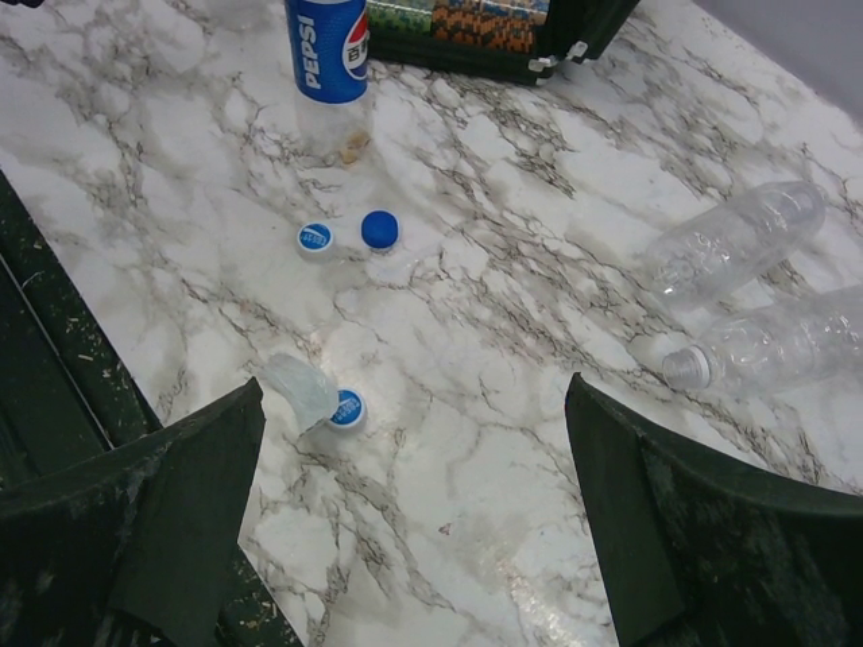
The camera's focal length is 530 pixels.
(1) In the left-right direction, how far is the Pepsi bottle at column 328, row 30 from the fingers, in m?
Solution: 0.062 m to the left
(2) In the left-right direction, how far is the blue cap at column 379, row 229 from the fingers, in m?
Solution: 0.037 m to the left
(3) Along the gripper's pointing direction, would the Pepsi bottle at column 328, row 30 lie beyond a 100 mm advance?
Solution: Yes
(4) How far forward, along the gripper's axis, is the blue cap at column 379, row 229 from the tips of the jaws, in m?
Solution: Approximately 0.254 m
